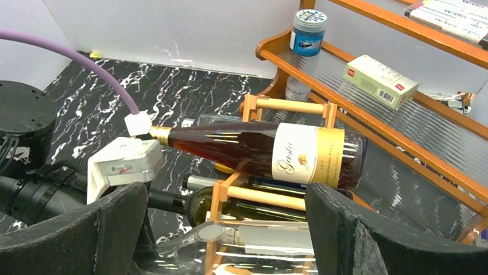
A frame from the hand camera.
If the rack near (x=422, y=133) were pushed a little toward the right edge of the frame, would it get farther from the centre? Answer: yes
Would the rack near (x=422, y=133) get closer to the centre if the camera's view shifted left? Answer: no
